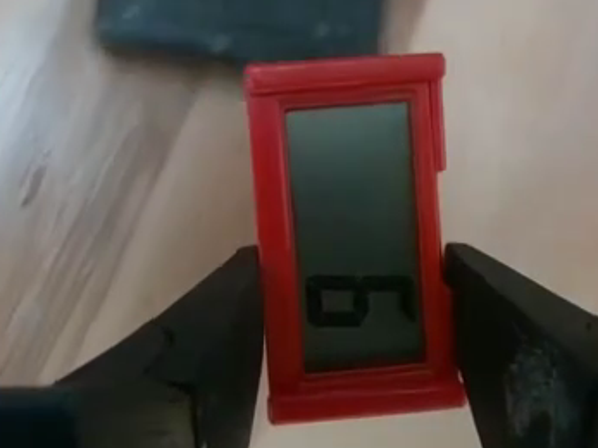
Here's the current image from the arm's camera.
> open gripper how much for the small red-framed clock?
About 31 millimeters across.
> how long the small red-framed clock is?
About 61 millimeters, I think.
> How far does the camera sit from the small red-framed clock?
Roughly 97 millimeters.
